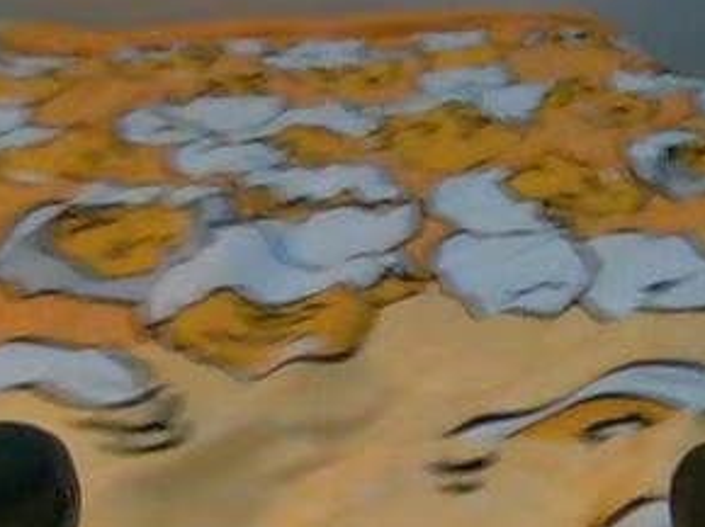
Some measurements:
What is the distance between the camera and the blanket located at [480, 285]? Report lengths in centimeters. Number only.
63.0
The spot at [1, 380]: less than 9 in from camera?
no
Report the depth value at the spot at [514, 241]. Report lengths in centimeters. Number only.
69.1
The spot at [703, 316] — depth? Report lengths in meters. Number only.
0.579
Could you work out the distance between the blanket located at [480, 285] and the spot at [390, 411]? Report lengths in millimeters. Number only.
162
